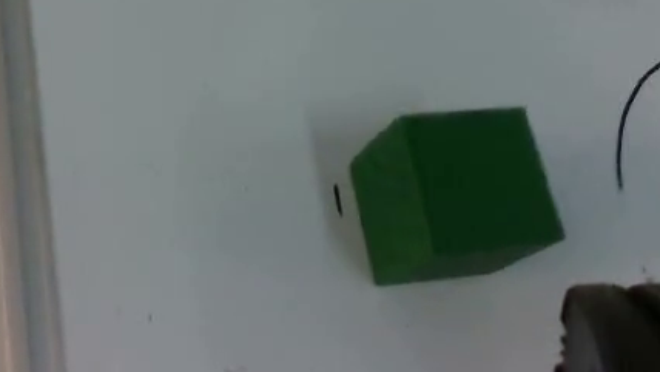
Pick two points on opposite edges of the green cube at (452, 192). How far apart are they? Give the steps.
Physical span ≈ 6.9 cm
Opposite edges: (357, 213), (544, 173)
Apparent span = √((544 − 357)² + (213 − 173)²) = 191 px
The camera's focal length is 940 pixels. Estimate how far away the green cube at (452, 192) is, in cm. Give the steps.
Distance from the camera = focal length × physical span / apparent span = 940 × 6.9 / 191 = 34.0 cm
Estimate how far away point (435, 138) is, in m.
0.32
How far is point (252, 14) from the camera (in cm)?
38.2
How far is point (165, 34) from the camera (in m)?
0.37
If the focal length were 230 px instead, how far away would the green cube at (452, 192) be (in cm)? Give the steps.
Distance from the camera = focal length × physical span / apparent span = 230 × 6.9 / 191 = 8.3 cm
